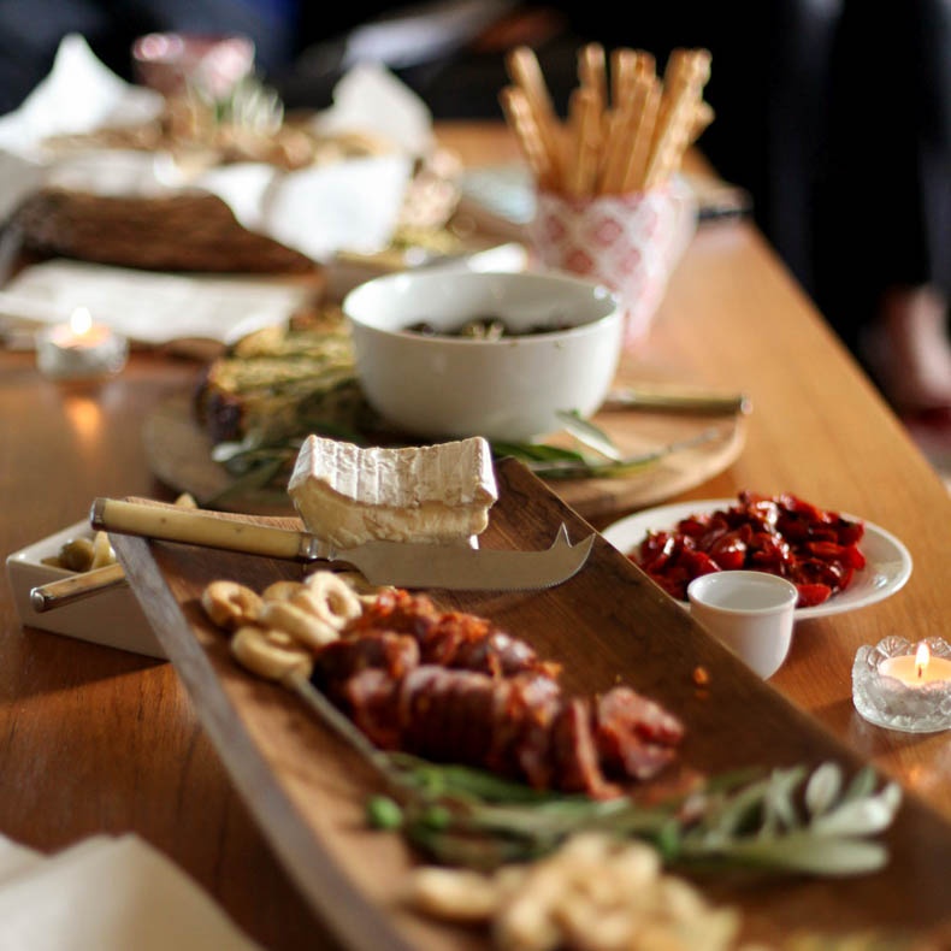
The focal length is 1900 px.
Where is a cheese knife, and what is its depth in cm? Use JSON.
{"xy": [360, 556], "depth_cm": 87.3}
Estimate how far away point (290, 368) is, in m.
1.16
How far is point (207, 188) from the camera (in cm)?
148.7
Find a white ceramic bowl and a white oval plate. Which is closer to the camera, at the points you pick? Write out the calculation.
White ceramic bowl: at (483, 367), depth ~ 104.3 cm
White oval plate: at (854, 597), depth ~ 89.7 cm
Compare the depths: 89.7 < 104.3
Answer: white oval plate
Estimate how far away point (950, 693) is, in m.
0.83
